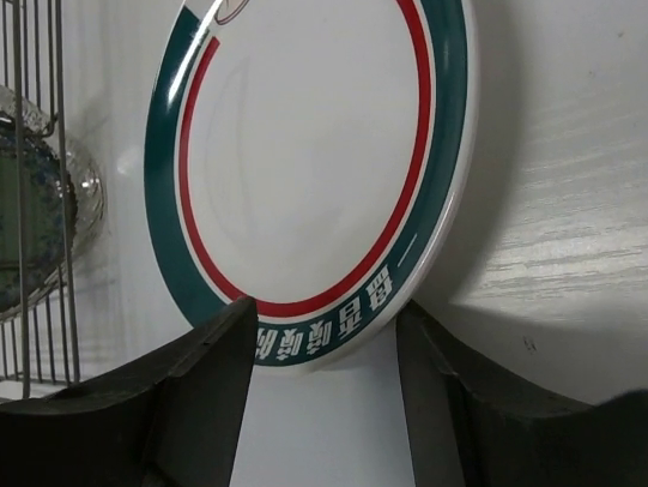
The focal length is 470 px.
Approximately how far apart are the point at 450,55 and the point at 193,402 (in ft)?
0.338

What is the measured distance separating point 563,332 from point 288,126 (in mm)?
121

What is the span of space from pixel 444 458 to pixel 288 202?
0.120 meters

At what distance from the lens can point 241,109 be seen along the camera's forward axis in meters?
0.204

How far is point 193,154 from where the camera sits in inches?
8.90

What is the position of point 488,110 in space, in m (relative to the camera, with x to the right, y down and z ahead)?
(0.047, -0.038, 0.132)

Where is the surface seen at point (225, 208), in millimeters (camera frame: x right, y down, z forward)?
(-43, -15, 209)

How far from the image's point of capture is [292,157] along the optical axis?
0.592ft

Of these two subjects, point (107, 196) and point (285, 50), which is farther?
point (107, 196)

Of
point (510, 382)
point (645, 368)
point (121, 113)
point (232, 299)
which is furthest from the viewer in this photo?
point (121, 113)

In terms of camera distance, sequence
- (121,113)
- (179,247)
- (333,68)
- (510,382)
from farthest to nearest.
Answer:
(121,113) → (179,247) → (333,68) → (510,382)

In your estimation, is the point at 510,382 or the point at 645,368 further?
the point at 645,368

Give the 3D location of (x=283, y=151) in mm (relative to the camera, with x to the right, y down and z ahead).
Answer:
(-16, -36, 185)

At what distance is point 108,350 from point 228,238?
0.516ft

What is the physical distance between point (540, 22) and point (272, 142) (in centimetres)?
10.4

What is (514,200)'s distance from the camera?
0.126m

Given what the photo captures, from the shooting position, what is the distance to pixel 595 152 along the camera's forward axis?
0.368 ft

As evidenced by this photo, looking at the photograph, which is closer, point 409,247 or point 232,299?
point 409,247

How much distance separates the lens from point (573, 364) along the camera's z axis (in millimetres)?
114

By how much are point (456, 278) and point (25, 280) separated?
0.918 feet

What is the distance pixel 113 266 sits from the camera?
305mm

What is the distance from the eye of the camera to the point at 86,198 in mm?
316

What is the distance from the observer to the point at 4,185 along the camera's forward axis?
30.2cm
